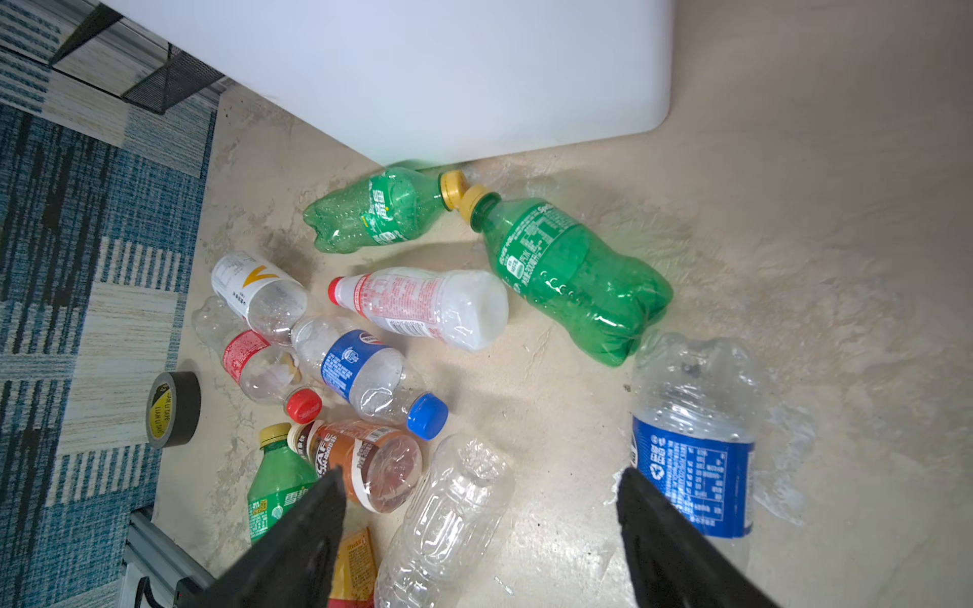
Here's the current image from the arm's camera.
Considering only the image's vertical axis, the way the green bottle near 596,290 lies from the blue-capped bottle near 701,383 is up.
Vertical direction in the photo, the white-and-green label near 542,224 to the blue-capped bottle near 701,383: down.
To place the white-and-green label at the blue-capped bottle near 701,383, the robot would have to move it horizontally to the right in the image.
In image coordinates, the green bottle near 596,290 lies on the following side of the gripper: right.
